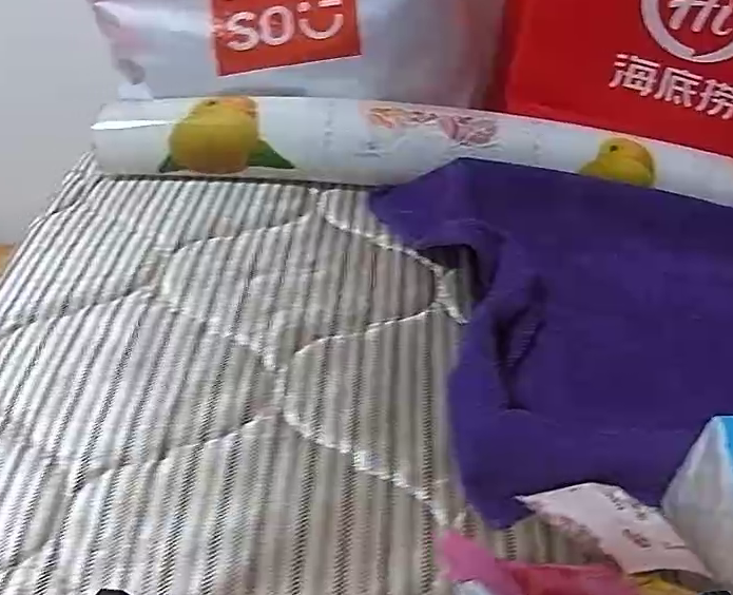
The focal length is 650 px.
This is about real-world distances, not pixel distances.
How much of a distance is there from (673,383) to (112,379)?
274 mm

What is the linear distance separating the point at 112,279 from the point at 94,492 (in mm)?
136

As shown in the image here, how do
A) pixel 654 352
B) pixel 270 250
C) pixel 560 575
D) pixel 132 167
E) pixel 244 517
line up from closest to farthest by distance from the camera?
pixel 560 575
pixel 244 517
pixel 654 352
pixel 270 250
pixel 132 167

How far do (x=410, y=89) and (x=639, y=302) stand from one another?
194 millimetres

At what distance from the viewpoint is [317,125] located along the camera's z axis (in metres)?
0.381

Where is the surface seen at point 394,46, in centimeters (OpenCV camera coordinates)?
(1.5, -15.7, 38.2)

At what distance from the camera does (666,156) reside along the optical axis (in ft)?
1.264

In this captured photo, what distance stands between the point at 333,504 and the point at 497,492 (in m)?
0.063

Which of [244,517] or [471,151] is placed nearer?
[244,517]

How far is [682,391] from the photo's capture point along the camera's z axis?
296 millimetres

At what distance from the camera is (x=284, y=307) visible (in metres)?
0.325

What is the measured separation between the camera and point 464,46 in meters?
0.419

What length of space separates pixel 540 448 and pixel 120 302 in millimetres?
221

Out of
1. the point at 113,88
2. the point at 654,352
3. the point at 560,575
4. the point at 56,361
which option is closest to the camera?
the point at 560,575

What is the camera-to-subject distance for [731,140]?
0.421 m

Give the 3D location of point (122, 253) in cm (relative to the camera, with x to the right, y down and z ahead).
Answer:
(-13.8, -2.8, 35.2)

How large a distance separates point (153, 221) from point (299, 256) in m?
0.096

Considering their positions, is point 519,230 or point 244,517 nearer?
point 244,517

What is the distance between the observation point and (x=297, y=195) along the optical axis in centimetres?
40.7

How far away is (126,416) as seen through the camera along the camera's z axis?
26.6 centimetres

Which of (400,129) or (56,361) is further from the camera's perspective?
(400,129)

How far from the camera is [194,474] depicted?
24.6 cm

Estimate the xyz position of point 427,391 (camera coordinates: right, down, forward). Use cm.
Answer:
(2.8, 4.2, 28.9)
